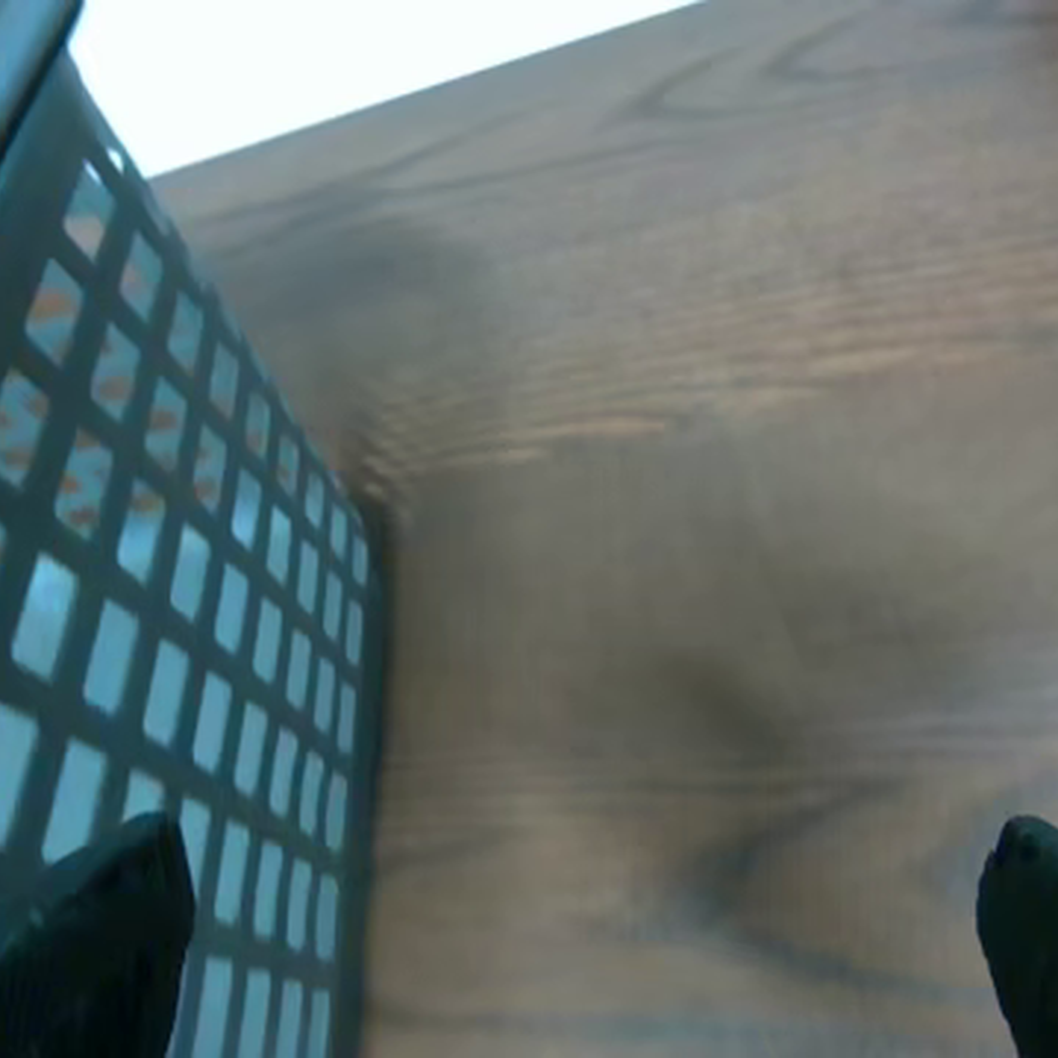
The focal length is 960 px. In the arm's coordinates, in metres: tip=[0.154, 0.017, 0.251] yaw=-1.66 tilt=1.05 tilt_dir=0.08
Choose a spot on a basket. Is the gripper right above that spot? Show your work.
Basket: at (13, 615)
Spot straight below the gripper: below the image
Error right in the image ≈ -0.138 m
Error up in the image ≈ 0.070 m
Image right, in the arm's axes = (cos(yaw), sin(yaw)) = (cos(-1.66), sin(-1.66)) = (-0.089, -0.996)
Image up, in the arm's axes = (-sin(yaw), cos(yaw)) = (0.996, -0.089)
Move = error right * image right + error up * image up = -0.138 * (-0.089, -0.996) + 0.070 * (0.996, -0.089) = (0.082, 0.131) m
New position = tip + move = (0.154, 0.017) + (0.082, 0.131) = (0.236, 0.148) m
Length of the move = sqrt(0.082^2 + 0.131^2) = 0.155 m
Lined up (within 0.02 m)? 0.155 >= 0.02, so no
